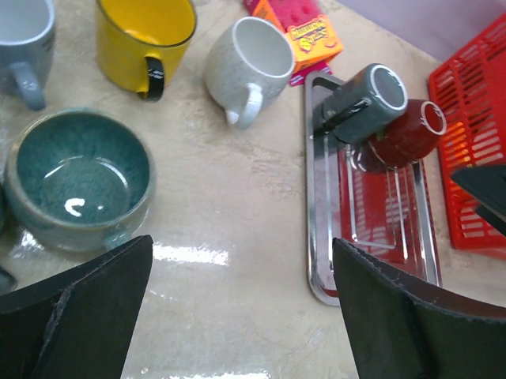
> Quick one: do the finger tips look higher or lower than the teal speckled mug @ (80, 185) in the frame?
The finger tips are lower in the frame.
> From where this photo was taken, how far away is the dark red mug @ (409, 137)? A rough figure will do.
Roughly 464 mm from the viewpoint.
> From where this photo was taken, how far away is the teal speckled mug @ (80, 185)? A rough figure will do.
Roughly 277 mm from the viewpoint.
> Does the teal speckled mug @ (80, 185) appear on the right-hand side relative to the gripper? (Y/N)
N
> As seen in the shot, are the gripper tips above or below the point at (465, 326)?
In the shot, the gripper tips are above the point at (465, 326).
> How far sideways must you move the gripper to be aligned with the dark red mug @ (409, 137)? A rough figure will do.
It comes to 240 mm right.
